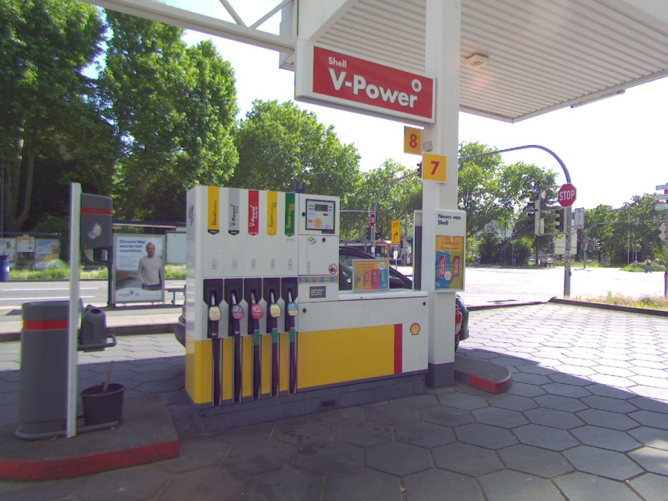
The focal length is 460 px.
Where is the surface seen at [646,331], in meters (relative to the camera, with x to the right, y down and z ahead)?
(6.08, 1.51, 8.36)

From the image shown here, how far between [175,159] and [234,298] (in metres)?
38.4

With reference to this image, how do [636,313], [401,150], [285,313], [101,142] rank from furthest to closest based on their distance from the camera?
1. [101,142]
2. [636,313]
3. [401,150]
4. [285,313]

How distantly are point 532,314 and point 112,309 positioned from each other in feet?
33.9

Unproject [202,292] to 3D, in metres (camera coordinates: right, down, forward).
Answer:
(-1.04, 0.32, 3.72)

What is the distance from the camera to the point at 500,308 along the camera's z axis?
39.8 ft

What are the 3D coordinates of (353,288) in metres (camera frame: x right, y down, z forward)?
(0.20, 0.37, 4.65)

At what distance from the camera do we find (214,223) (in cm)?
376

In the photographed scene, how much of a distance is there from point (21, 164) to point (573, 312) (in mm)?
45317

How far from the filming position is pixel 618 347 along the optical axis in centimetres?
687

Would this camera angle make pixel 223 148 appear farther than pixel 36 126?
Yes

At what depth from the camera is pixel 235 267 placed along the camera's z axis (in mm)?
3831

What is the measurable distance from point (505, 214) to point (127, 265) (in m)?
68.5

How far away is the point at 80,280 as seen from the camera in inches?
842

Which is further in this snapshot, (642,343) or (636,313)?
(636,313)

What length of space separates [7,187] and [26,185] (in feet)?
4.11

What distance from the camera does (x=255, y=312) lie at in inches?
154

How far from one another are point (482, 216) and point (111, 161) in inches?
1881

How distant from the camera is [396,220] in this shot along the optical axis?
1782 centimetres

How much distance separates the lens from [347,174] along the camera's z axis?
58.1 meters

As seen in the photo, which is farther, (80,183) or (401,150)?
(80,183)

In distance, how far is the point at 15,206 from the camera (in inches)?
1607

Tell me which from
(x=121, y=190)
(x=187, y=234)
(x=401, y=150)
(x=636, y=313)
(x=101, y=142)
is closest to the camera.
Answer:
(x=187, y=234)
